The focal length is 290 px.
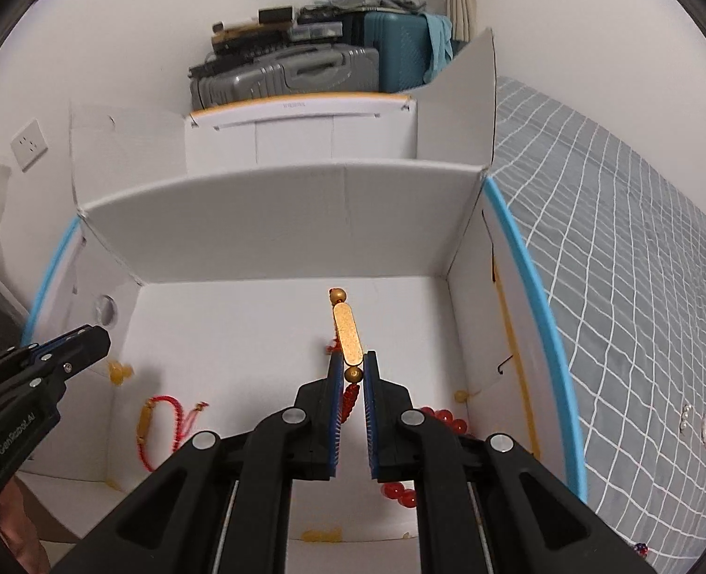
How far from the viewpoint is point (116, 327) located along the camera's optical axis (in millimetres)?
215

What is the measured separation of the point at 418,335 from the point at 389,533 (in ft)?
0.525

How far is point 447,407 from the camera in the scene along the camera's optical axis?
196mm

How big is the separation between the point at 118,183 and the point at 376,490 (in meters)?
0.368

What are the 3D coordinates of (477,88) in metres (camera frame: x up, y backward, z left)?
(0.151, -0.164, -0.093)

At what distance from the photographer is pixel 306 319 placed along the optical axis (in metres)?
0.241

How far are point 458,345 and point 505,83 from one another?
1013 mm

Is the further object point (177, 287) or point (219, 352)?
point (177, 287)

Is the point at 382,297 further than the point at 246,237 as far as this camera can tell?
Yes

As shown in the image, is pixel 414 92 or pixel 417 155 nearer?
pixel 417 155

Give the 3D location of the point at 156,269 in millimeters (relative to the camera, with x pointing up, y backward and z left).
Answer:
(18, -241, 198)

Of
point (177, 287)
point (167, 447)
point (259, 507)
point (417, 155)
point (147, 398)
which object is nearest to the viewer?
point (259, 507)

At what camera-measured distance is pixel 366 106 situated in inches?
13.47

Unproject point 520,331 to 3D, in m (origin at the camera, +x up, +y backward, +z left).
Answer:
(-0.023, -0.130, -0.086)

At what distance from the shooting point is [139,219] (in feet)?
0.600

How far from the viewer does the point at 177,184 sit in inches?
6.43

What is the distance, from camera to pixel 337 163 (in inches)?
6.47

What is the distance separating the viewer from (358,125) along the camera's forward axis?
0.354m

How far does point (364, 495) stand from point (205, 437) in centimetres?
15.3

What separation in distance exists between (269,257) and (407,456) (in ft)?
0.668

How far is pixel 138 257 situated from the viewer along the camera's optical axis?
222 millimetres

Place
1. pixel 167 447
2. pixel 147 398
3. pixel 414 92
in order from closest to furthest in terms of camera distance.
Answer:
1. pixel 167 447
2. pixel 147 398
3. pixel 414 92

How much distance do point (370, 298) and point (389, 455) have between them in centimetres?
19.1
